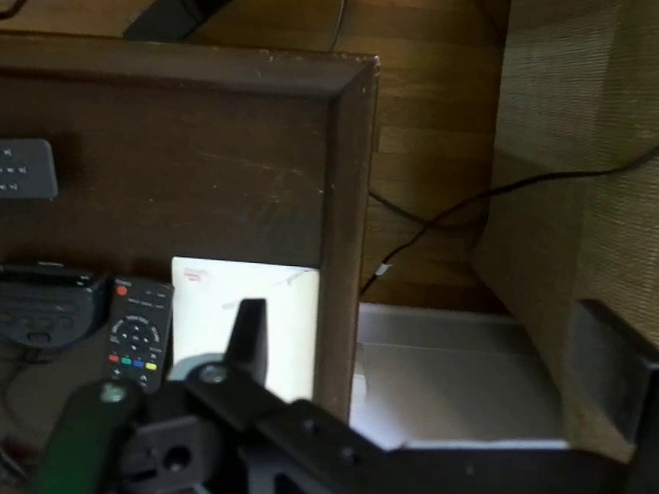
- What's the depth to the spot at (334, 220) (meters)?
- It's about 0.435 m away.
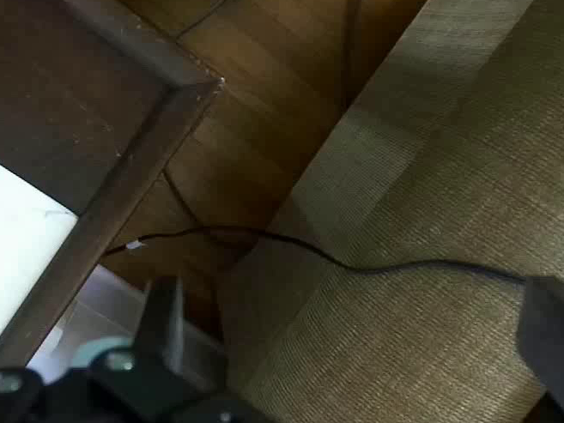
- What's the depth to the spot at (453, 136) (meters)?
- It's about 0.591 m away.
